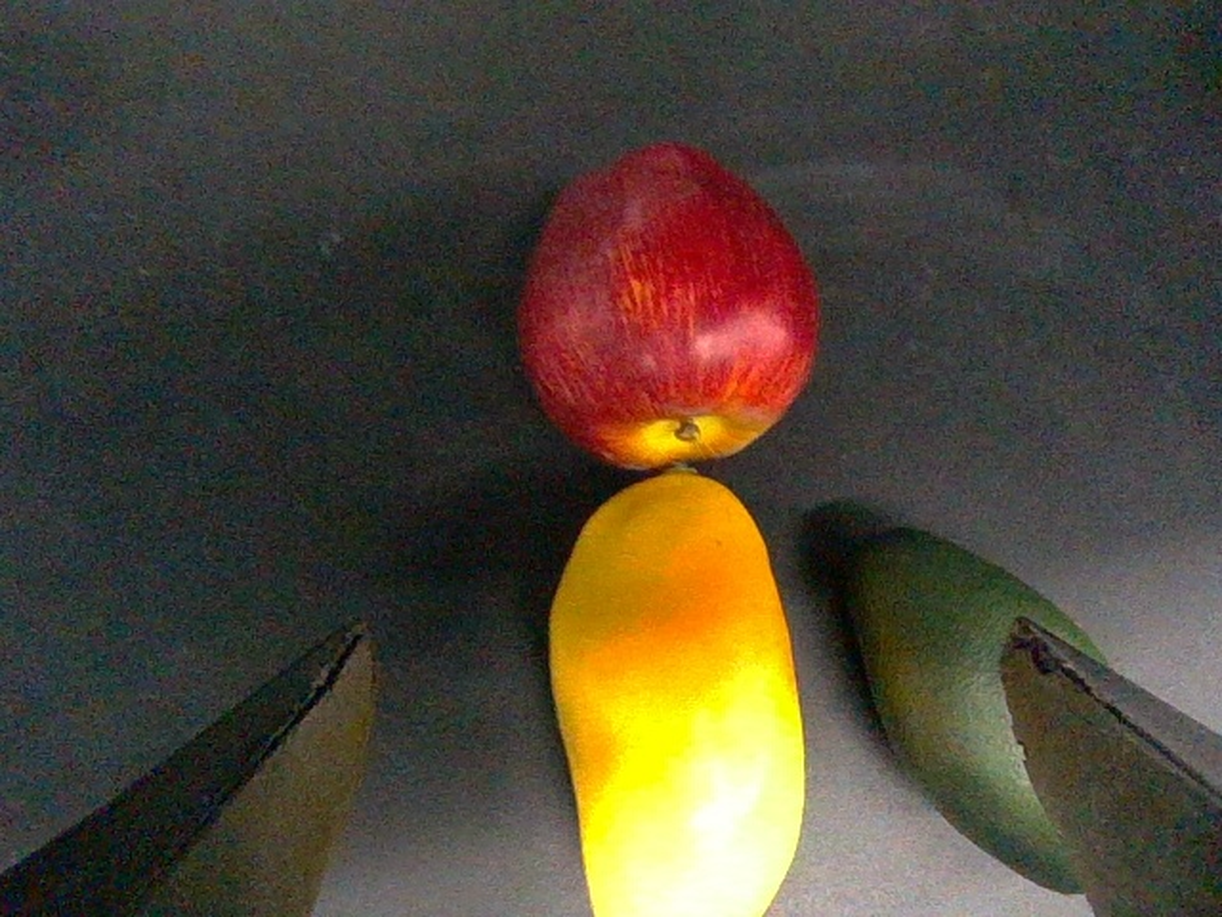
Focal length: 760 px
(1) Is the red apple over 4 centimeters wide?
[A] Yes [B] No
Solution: [A]
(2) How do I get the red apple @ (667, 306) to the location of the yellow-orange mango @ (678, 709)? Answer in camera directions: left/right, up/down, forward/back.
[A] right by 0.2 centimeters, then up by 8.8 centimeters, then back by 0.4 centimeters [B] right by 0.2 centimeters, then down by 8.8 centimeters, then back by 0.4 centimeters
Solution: [B]
